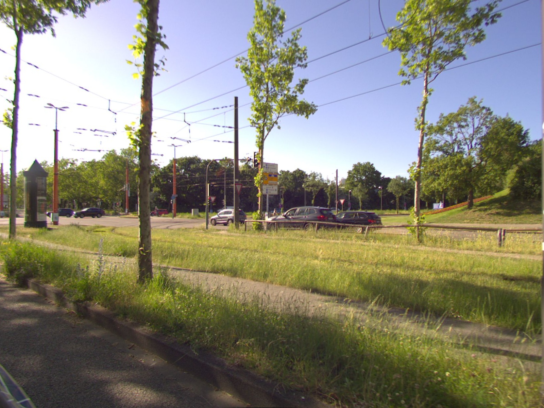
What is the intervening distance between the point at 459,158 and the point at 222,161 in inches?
937

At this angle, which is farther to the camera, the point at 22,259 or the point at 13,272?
the point at 22,259

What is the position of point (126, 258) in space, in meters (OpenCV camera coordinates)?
(-4.28, 1.55, 9.94)

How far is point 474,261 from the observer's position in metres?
8.03

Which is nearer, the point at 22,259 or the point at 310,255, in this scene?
the point at 22,259

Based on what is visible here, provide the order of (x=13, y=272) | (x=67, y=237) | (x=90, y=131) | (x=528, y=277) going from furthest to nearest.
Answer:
(x=90, y=131)
(x=67, y=237)
(x=13, y=272)
(x=528, y=277)

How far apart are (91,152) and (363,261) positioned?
64.0 feet

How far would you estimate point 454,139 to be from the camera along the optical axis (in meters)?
35.4

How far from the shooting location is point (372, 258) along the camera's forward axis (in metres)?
9.17

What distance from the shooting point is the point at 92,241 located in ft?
41.9

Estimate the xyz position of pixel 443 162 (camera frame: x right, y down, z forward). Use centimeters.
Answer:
(1723, -403, 3437)

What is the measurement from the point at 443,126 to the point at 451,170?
194 inches

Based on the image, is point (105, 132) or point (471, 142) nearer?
point (105, 132)

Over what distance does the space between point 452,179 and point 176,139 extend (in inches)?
1133

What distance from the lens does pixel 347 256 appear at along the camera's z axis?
961 cm

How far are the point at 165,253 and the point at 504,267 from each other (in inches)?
329

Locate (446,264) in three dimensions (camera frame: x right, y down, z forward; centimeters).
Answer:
(409, 137, 808)

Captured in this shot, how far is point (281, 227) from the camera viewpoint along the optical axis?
18476 millimetres

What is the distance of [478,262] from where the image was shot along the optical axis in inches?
308

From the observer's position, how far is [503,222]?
1198 inches

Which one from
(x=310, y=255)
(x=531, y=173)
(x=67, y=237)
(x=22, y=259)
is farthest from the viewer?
(x=531, y=173)

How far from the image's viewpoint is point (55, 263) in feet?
25.6

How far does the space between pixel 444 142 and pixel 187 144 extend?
28943 mm
